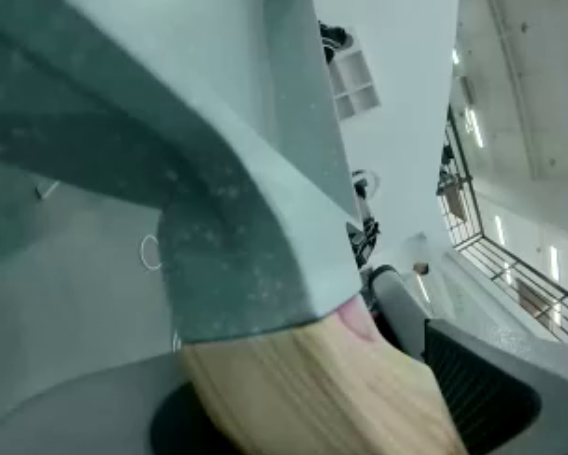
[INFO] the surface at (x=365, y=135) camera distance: 3.06 m
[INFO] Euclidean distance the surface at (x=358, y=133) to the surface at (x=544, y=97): 3.80 m
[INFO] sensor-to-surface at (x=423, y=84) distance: 2.79 m
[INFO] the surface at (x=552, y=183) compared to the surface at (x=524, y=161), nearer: the surface at (x=552, y=183)
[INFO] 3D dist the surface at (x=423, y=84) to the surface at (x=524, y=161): 3.63 m
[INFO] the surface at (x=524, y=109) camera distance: 3.74 m
